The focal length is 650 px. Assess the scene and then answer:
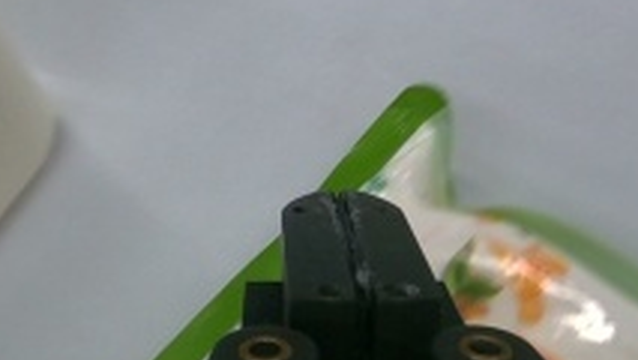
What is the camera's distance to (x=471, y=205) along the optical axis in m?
0.180

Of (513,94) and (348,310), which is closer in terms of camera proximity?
(348,310)

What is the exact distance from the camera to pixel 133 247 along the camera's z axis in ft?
0.632

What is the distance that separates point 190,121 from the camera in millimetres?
211

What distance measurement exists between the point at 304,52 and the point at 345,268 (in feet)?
0.461

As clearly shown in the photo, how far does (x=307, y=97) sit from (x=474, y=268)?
0.081 m

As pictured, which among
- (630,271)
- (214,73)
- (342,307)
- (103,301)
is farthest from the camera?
(214,73)

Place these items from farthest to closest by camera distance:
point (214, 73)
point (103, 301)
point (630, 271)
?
point (214, 73)
point (103, 301)
point (630, 271)

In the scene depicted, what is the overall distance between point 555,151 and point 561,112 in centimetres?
1.3

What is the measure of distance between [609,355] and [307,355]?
98mm

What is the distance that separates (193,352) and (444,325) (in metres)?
0.104

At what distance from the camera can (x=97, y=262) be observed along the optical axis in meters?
0.192

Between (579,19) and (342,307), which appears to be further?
(579,19)

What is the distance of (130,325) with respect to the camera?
0.180 m

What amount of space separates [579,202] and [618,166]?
0.050ft

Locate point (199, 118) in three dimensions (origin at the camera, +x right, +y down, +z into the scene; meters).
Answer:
(-0.039, -0.020, 0.211)

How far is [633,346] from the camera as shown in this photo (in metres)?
0.143

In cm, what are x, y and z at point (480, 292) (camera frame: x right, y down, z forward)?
(3.8, 2.7, 15.3)

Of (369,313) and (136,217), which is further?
(136,217)

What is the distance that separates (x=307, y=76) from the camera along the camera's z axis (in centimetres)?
21.1

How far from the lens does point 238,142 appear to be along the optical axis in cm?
20.4

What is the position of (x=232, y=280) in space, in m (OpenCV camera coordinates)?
(-0.024, 0.028, 0.180)

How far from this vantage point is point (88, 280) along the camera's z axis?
19.0cm
